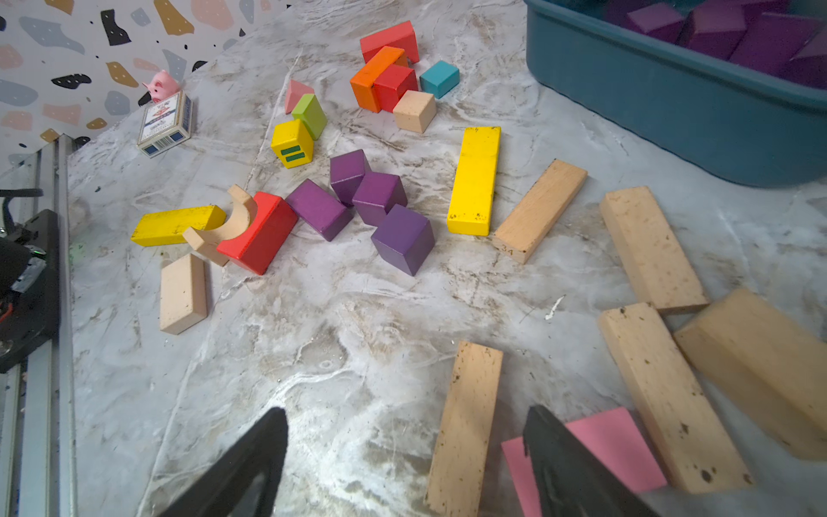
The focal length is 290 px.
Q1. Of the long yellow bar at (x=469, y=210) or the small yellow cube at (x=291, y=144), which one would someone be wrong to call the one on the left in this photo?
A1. the long yellow bar

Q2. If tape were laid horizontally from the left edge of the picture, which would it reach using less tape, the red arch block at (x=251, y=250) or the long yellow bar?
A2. the red arch block

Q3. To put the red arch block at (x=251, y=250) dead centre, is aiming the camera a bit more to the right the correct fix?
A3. no

